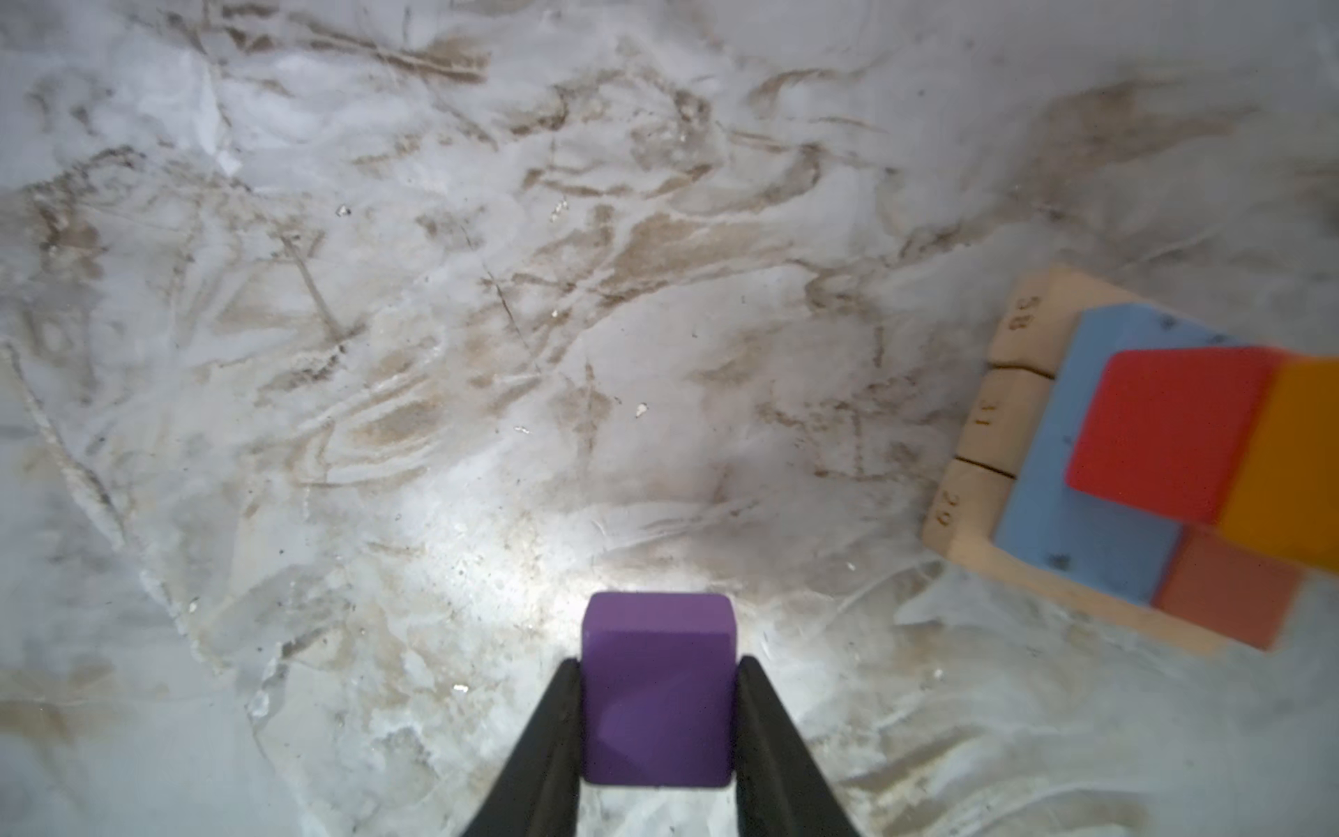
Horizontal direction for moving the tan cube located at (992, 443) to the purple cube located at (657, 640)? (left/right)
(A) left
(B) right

(A)

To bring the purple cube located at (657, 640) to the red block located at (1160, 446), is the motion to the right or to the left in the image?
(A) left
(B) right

(B)

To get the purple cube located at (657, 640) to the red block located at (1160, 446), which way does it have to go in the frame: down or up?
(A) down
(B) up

(B)

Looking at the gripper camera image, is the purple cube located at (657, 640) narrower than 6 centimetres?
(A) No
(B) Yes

(B)

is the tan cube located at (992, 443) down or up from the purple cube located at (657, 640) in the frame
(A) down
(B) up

(B)

